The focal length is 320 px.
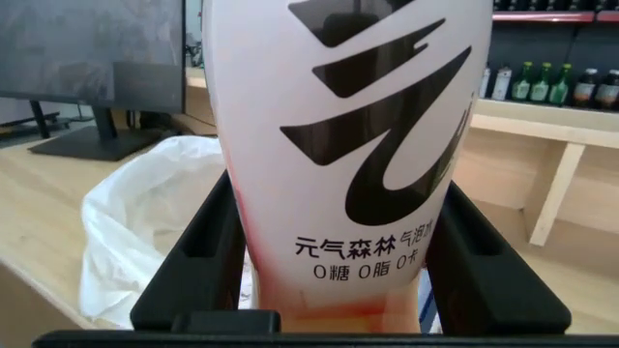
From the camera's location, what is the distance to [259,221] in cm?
7.7

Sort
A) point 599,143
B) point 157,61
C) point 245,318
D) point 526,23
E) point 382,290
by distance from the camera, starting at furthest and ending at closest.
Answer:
point 526,23 → point 157,61 → point 599,143 → point 382,290 → point 245,318

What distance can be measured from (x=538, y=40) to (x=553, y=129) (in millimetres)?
1679

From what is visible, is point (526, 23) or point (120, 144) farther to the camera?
point (526, 23)

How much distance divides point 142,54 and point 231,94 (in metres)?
0.758

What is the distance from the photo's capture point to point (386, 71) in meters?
0.055

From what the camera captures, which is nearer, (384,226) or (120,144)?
(384,226)

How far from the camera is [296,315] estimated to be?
0.291ft

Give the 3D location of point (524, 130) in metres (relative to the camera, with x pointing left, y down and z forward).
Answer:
(-0.290, -0.059, 0.420)

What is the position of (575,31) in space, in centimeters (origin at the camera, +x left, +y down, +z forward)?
(-133.2, -71.4, 156.3)

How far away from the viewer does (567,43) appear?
1.607m

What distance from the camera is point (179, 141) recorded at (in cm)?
45.4

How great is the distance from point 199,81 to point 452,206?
0.695 metres

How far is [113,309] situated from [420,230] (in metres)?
0.322

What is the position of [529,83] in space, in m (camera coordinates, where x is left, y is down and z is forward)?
(-1.171, -0.483, 1.659)

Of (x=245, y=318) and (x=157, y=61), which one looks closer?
(x=245, y=318)

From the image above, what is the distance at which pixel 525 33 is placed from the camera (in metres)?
1.677

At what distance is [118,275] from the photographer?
327mm

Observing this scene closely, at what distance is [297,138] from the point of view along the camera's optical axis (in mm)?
61

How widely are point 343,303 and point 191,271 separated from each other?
40mm

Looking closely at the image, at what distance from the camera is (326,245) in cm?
7.4

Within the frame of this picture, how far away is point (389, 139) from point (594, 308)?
1.483 ft

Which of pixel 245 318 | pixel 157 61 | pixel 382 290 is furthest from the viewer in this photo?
pixel 157 61
